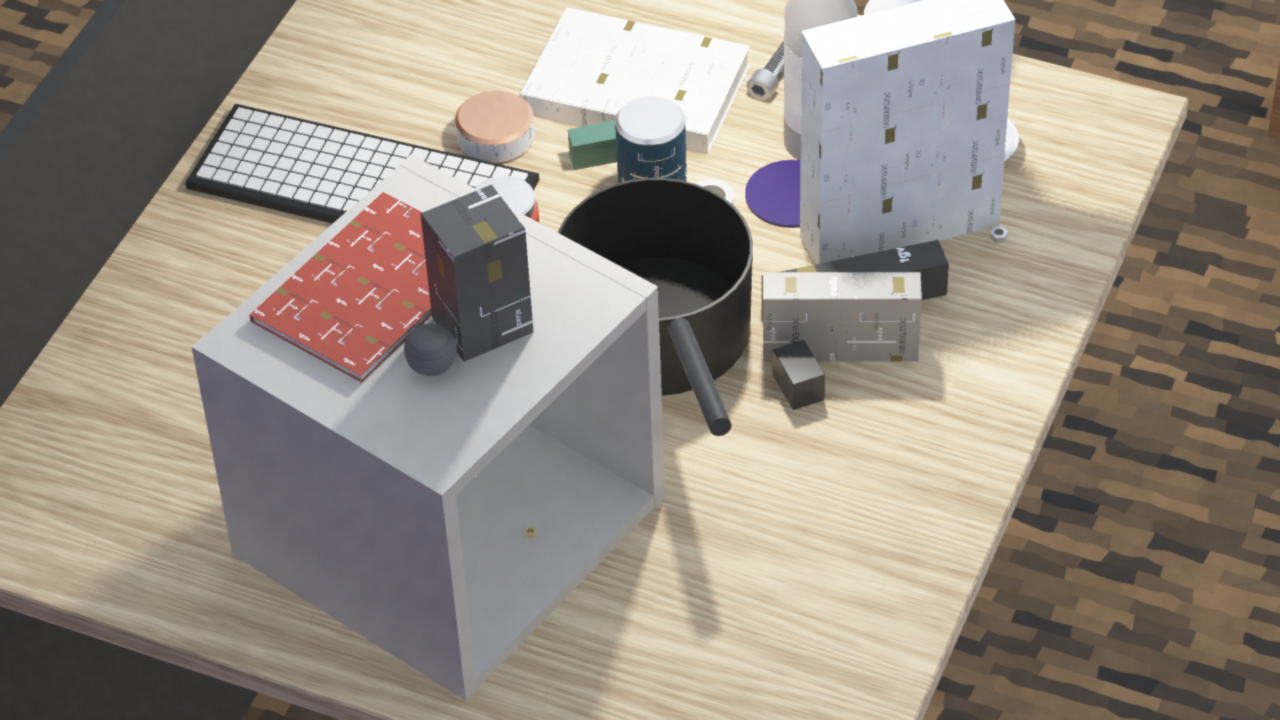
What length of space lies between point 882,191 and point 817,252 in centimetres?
9.8

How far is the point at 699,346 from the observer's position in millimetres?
3183

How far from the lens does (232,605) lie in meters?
3.06

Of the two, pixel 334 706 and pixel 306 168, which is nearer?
pixel 334 706

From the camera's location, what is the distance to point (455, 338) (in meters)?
2.85

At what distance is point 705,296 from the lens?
3.31 meters

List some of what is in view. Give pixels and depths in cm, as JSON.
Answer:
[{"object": "ball", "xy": [430, 349], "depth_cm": 281.5}]

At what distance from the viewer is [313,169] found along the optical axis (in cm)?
343.5

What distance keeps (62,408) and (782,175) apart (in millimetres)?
800

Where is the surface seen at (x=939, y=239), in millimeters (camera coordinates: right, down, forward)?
(315, -127, 3357)

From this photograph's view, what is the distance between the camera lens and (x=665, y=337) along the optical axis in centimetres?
315.7

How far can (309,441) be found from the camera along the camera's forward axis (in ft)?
9.35

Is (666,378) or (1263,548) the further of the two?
(1263,548)

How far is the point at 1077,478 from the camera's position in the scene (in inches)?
170.12

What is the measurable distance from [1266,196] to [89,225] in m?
2.02

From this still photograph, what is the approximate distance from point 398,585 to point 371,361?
0.708ft

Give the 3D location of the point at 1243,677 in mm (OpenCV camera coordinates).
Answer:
(772, 406, 4091)

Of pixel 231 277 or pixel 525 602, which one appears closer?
pixel 525 602
